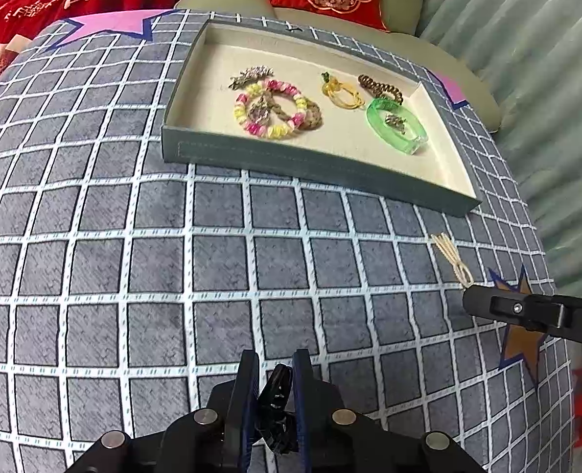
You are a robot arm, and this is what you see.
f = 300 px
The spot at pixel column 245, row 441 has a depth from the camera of 0.064 metres.
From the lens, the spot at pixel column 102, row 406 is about 0.113 metres away.
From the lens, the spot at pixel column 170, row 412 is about 0.126 metres away.
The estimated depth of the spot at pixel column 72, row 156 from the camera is 0.168 metres.
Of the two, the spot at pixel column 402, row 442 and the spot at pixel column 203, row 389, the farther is the spot at pixel column 203, row 389.
